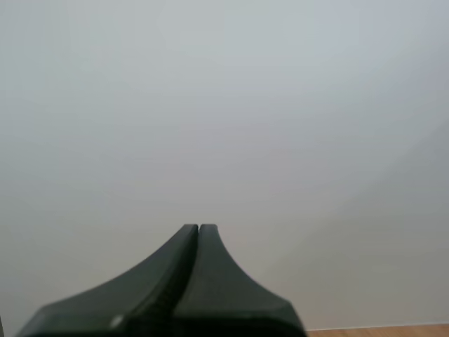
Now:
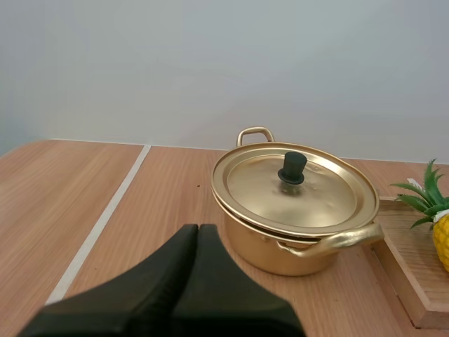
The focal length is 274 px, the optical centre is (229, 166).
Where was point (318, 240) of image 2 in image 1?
out of view
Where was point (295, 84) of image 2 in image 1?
[286, 257]
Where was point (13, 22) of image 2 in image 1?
[69, 240]
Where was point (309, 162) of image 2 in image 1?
out of view
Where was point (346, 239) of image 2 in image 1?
out of view
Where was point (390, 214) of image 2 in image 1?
out of view
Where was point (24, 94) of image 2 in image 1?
[67, 290]
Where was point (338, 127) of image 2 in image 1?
[332, 286]
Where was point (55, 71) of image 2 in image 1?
[94, 270]
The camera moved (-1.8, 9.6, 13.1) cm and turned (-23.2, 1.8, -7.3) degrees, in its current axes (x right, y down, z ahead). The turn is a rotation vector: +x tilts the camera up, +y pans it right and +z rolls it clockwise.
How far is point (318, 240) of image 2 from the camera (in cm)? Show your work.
In image 1: out of view, so can't triangulate
Depth ≈ 21.4 cm
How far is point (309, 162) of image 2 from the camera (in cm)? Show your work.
In image 1: out of view, so can't triangulate
Depth ≈ 33.1 cm
